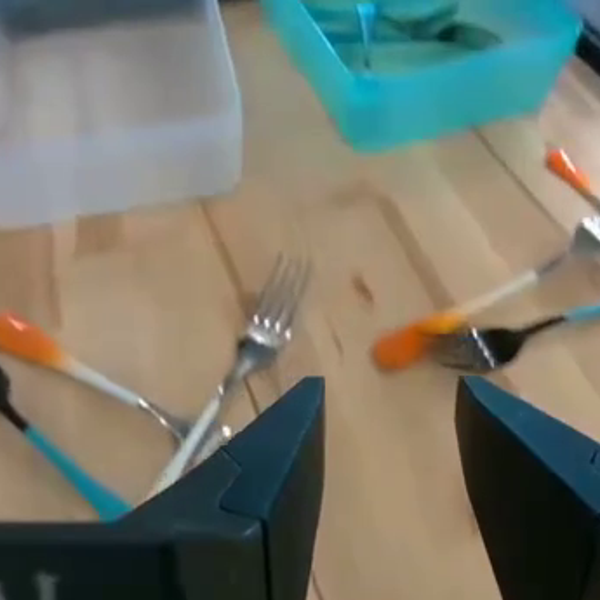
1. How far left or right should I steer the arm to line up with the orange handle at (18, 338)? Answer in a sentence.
The lateral move that lines the hand up with the orange handle at (18, 338) is 198 mm left.
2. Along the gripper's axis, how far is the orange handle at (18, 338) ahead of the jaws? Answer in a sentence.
Projected onto the approach axis, the distance from the fingertips to the orange handle at (18, 338) comes to 195 mm.
